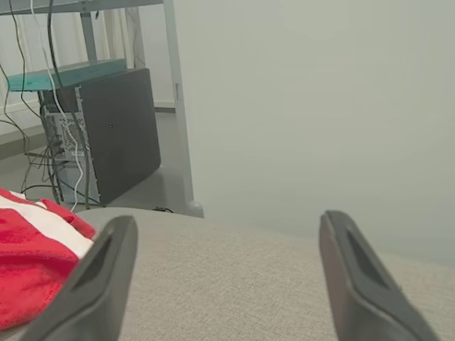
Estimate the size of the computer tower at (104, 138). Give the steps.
True size ≈ 45.2 cm
Edges: (91, 79), (117, 196)
Size in pixels = √((117 − 91)² + (196 − 79)²) = 120 px
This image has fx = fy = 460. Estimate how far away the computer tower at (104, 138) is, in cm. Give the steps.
Distance = focal length × true size ÷ size in pixels = 460 × 45.2 ÷ 120 = 173.3 cm
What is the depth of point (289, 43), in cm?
75.8
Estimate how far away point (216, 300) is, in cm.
40.2
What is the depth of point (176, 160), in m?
2.226
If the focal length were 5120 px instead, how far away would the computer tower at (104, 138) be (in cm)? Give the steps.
Distance = focal length × true size ÷ size in pixels = 5120 × 45.2 ÷ 120 = 1928.5 cm
